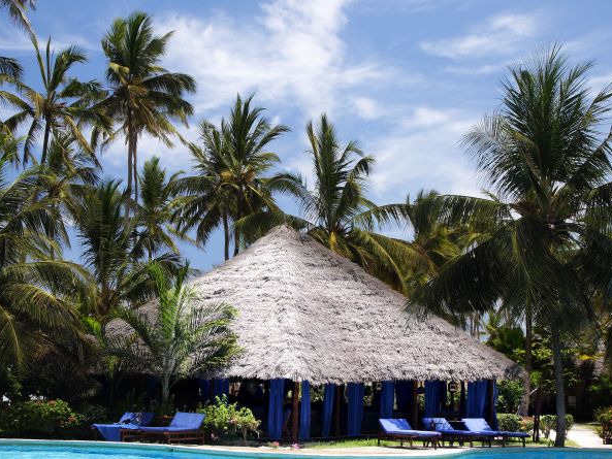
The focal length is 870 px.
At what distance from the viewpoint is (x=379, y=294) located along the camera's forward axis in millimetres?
19107

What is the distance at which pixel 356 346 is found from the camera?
658 inches

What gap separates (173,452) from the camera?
12969mm

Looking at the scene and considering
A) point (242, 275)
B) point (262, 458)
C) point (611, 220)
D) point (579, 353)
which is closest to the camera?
point (262, 458)

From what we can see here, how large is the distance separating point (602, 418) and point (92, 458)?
10.6 meters

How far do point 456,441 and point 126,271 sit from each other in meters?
10.9

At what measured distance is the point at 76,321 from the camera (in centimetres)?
1598

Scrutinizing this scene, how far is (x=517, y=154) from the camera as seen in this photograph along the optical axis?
15.0 meters

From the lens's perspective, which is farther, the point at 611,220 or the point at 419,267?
the point at 419,267

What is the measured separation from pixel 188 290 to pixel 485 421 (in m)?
6.24

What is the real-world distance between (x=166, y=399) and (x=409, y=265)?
10.1 m

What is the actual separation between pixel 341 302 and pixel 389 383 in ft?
6.80

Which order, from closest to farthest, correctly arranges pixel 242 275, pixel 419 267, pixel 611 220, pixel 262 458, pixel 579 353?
pixel 262 458
pixel 611 220
pixel 242 275
pixel 419 267
pixel 579 353

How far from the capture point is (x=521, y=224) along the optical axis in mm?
14661

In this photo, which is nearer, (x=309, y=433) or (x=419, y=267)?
(x=309, y=433)

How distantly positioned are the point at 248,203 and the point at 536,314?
1479cm

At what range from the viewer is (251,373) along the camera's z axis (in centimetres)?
1484

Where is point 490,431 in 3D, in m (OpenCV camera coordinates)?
(3.27, 3.58, 15.39)

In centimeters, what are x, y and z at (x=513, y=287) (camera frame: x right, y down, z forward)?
(347, 97, 1456)

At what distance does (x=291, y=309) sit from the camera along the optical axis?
661 inches

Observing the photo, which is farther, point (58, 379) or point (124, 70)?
point (124, 70)

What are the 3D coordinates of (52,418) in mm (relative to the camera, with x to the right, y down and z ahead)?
(-4450, 3310, 15169)

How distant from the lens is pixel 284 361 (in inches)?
582
